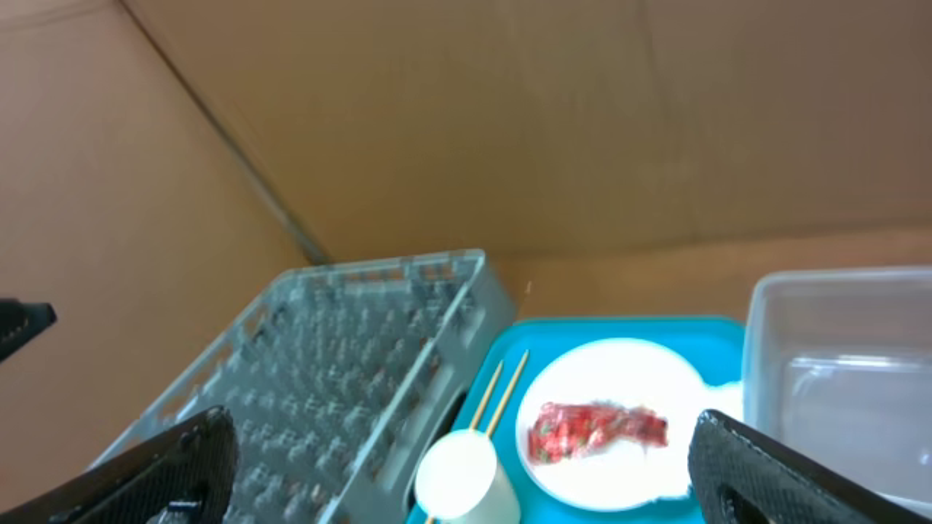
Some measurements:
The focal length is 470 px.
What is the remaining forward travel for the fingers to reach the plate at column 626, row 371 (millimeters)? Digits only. 327
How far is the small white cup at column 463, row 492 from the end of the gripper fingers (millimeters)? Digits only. 328
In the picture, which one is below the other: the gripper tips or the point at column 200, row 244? the gripper tips
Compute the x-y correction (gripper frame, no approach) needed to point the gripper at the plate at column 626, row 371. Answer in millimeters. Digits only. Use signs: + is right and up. 170, -238
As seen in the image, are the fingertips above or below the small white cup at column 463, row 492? above
